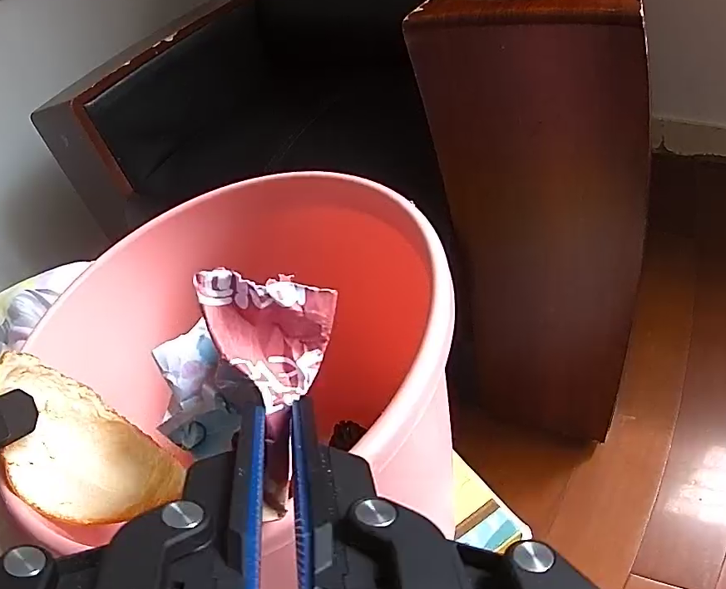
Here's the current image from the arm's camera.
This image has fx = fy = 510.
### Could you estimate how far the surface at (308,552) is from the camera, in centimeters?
7.6 centimeters

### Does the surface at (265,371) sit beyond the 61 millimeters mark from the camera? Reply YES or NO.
YES

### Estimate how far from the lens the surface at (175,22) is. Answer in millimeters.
865 millimeters

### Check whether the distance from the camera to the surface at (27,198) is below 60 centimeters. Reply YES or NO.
NO

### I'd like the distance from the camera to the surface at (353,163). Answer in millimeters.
603 millimeters

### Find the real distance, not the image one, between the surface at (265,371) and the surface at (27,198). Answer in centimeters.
125.0 centimeters

